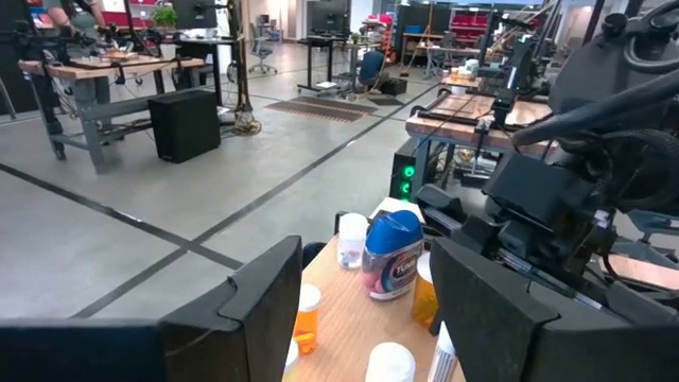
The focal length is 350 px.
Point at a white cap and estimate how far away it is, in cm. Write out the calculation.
Position in the image: (393, 360)
Endpoints: (369, 362), (414, 362)
Size in pixels = 414 - 369 = 45 px
True size ≈ 3.1 cm
Distance from the camera = focal length * true size / size in pixels = 350 * 3.1 / 45 = 24.1 cm
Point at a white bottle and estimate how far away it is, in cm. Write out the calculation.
Position in the image: (352, 222)
Endpoints: (349, 269), (354, 214)
Size in pixels = sqrt((354 - 349)^2 + (269 - 214)^2) = 55 px
True size ≈ 6.8 cm
Distance from the camera = focal length * true size / size in pixels = 350 * 6.8 / 55 = 43.3 cm
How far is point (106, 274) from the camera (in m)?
1.800
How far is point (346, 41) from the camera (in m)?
5.026
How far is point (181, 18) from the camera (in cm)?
343.4
